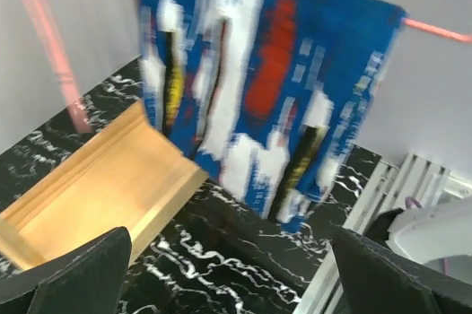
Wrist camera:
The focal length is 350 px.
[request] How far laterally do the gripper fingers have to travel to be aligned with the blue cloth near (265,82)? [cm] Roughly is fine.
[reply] 2 centimetres to the right
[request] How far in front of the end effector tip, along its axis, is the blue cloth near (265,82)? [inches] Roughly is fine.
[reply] 7 inches
